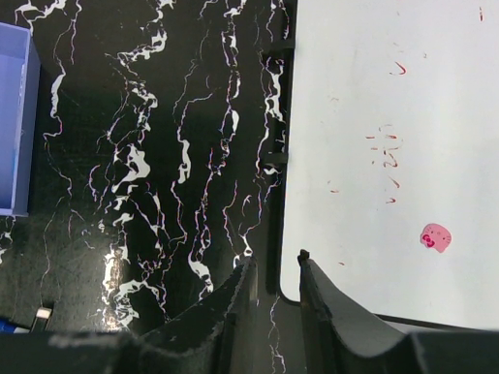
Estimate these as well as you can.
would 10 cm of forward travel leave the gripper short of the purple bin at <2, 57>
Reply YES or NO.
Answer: YES
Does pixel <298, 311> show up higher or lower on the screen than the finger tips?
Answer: lower
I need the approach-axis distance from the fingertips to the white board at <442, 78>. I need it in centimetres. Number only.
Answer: 27.4
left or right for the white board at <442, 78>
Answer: right
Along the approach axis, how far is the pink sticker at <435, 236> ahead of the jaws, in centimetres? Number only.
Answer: 14.5
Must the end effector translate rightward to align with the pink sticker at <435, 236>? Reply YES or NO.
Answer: YES
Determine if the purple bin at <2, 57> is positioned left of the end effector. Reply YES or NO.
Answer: YES
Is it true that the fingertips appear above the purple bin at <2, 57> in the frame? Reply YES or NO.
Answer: NO
